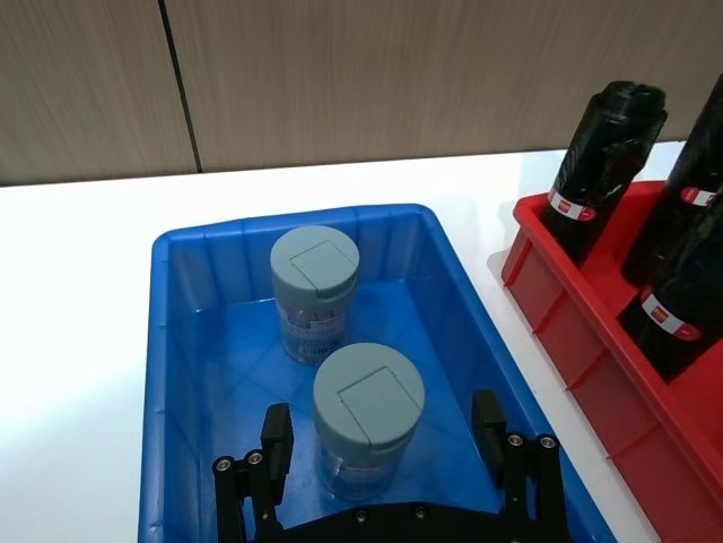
Is distance camera to point x=533, y=339 smaller than 20 inches? (Y/N)
Y.

How much distance separates the camera from the blue box at pixel x=182, y=375? Answer in a sentence.
It's about 9.2 inches away.

distance camera point x=355, y=78
Answer in a sentence.
It's roughly 15.6 inches from the lens.

What's the camera's distance to point x=7, y=77? Tell me briefly.
Roughly 12.8 inches.

Given point x=672, y=100 and point x=458, y=249, return the one closer to the camera. Answer in a sentence.
Point x=458, y=249 is nearer the lens.

